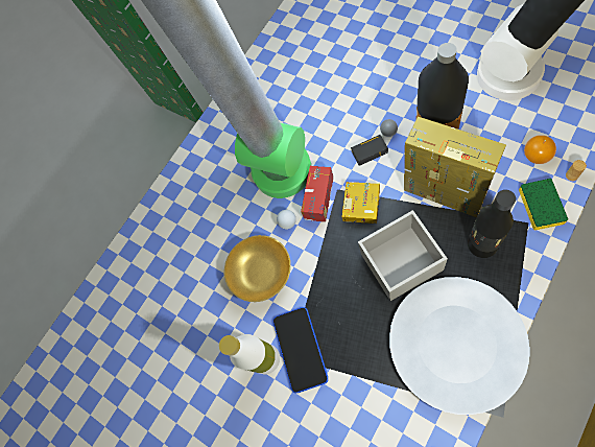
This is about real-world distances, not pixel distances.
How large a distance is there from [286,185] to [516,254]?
1.632ft

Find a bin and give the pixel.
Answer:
(402,255)

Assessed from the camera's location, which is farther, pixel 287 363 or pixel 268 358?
pixel 287 363

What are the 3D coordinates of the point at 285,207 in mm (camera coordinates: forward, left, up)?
(1081, 27, 37)

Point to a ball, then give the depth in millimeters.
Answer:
(286,219), 1025 millimeters

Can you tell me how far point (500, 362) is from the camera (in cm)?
87.3

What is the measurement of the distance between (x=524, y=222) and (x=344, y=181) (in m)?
0.384

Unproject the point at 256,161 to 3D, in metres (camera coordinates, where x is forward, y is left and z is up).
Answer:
(0.979, 0.085, 0.128)

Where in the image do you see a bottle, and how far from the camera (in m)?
(492, 226), 0.814 m

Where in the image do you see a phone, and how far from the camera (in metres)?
[300, 350], 0.952 metres

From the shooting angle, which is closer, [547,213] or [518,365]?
[518,365]

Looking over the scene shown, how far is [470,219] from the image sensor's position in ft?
3.235

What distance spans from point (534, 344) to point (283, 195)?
99.9 cm

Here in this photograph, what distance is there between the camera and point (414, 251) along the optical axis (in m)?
0.983

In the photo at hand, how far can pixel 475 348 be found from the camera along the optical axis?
0.893m

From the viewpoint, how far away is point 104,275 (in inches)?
43.73

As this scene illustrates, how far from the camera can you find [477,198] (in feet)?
2.978

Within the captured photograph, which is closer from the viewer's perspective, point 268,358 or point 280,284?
point 268,358

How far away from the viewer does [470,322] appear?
911 mm

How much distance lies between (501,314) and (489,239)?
0.155 metres

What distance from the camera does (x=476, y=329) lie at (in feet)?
2.967
